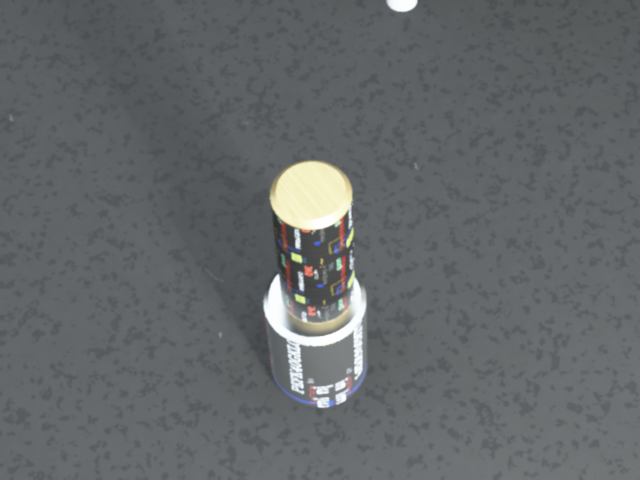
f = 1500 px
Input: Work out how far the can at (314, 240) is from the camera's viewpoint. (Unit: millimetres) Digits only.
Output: 970
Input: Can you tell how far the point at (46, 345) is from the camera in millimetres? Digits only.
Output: 1192
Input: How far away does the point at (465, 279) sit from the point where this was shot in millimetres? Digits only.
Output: 1212
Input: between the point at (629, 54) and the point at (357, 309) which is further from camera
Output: point at (629, 54)
